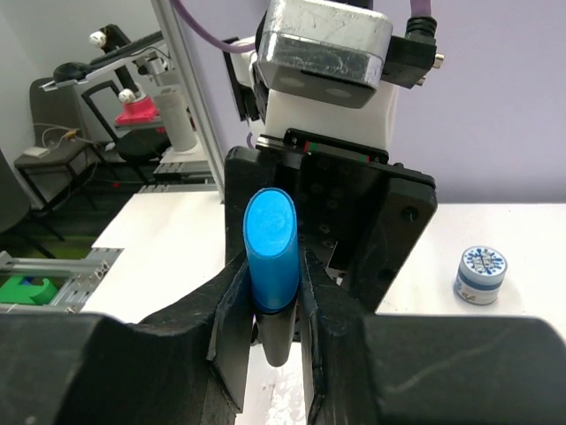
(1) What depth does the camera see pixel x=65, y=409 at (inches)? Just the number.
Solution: 1.3
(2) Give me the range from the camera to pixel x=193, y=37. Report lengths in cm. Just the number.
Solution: 66.5
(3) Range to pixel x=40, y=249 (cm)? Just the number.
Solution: 196.3
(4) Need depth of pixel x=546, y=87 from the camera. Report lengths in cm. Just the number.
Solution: 60.5
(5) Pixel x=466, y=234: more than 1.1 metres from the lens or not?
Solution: No
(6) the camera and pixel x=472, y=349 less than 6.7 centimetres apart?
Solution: Yes
